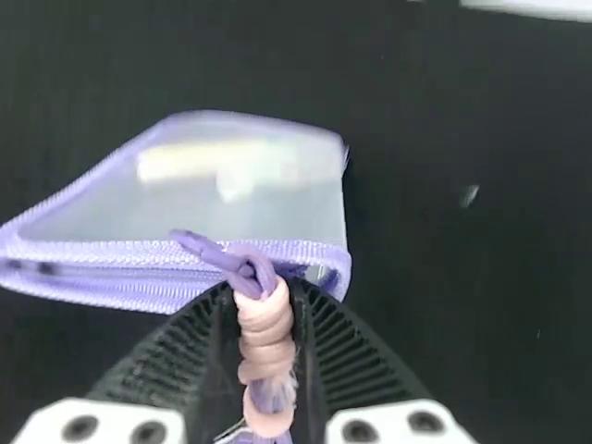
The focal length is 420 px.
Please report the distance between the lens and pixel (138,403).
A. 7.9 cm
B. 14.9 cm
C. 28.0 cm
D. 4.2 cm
A
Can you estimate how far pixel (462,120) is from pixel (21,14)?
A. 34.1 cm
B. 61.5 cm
A
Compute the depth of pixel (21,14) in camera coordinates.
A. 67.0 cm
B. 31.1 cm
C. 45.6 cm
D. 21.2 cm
B
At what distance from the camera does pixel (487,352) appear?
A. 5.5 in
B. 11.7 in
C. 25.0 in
B
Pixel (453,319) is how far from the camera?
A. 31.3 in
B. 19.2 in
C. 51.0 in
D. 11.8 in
D
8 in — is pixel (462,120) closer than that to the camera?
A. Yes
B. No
B
